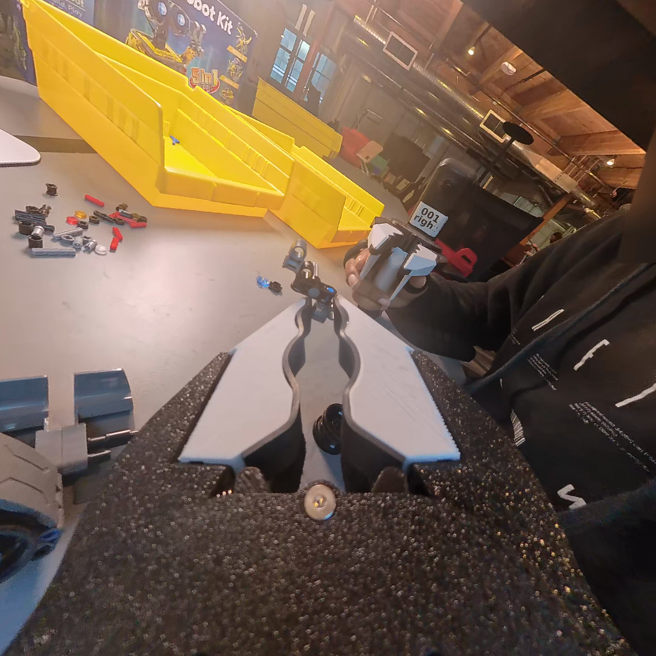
Q1. How much further from the camera does the surface at x=494, y=337 appear to be than the grey table at pixel x=142, y=319? (Unit: inches) Just the number.
A1. 8

